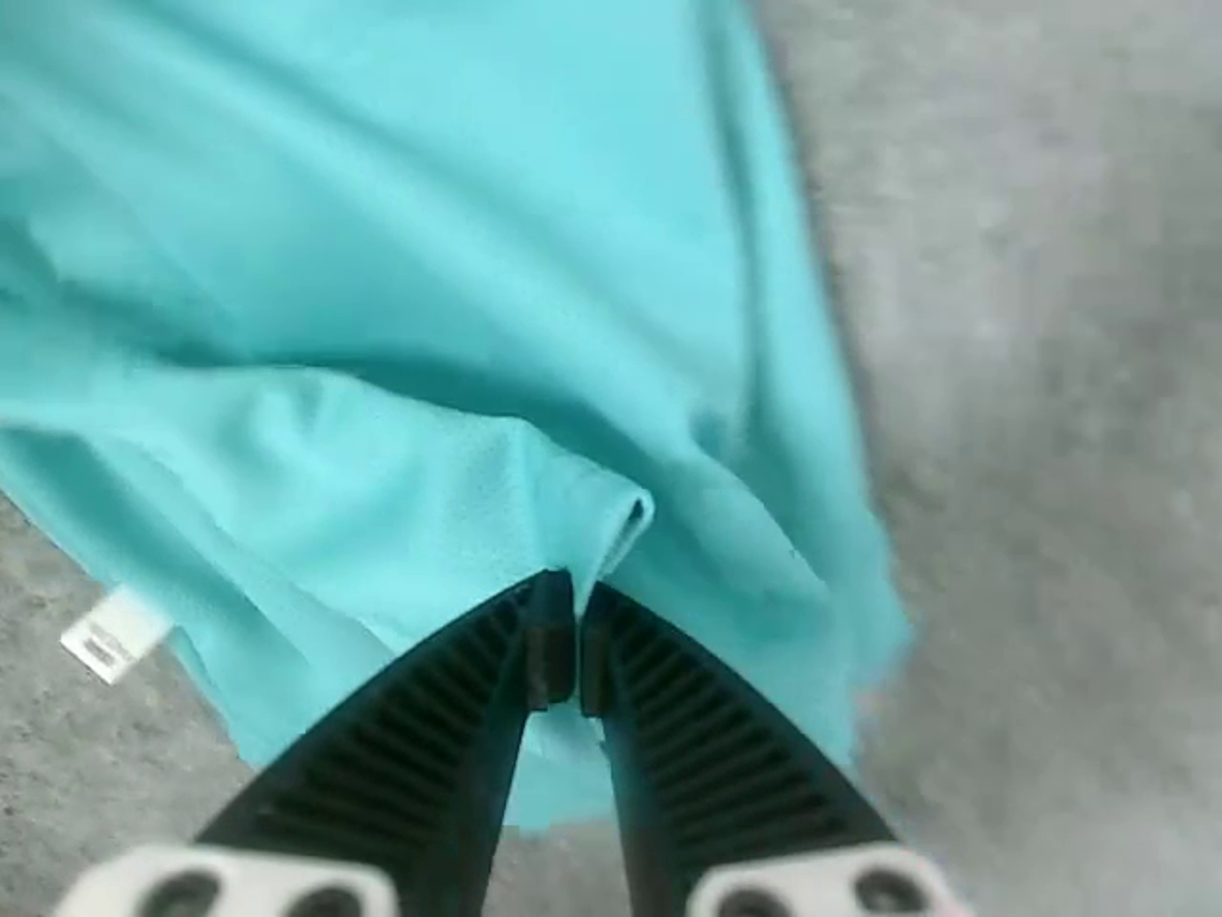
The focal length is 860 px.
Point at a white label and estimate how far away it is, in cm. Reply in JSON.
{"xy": [105, 640], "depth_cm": 19.4}
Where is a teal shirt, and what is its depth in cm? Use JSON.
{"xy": [382, 287], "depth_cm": 15.1}
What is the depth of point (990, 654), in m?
0.200
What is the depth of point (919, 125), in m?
0.151
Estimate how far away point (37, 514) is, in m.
0.170
